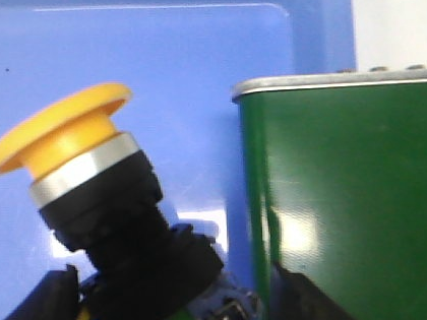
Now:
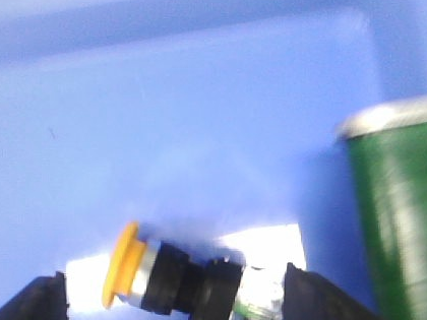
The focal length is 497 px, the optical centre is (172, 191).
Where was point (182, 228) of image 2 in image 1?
hidden
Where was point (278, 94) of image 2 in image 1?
[208, 64]
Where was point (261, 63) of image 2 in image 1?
[198, 35]
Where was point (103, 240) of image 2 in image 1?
hidden
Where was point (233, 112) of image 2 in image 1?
[169, 74]
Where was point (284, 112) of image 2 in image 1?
[211, 79]
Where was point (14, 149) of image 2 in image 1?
out of view
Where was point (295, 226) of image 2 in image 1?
[207, 176]
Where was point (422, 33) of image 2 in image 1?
[326, 24]
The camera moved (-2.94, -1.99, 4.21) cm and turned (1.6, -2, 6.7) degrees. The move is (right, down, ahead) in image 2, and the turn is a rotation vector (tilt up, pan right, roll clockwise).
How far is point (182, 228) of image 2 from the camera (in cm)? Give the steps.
Match in image 1: hidden, so can't triangulate
Depth ~ 24.4 cm
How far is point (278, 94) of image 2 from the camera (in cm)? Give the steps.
Match in image 1: (208, 64)
Lens distortion: small
With the camera's turn undone = (208, 64) rotated by (-1.6, 2, -6.7) degrees = (211, 74)
Parallax in x = 211 - 278 = -67 px
Pixels from centre = 211 - 172 = 39 px
Depth = (focal length * move right - pixels from centre * move ahead) / parallax = (497 * (-2.94) - 39 * 4.21) / (-67) = (-1461.18 - 164.19) / (-67) = -1625.37 / (-67) = 24.3 cm
